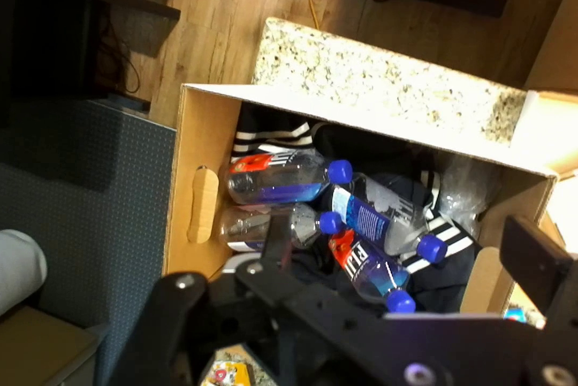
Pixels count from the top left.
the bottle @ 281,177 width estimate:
2.7 in
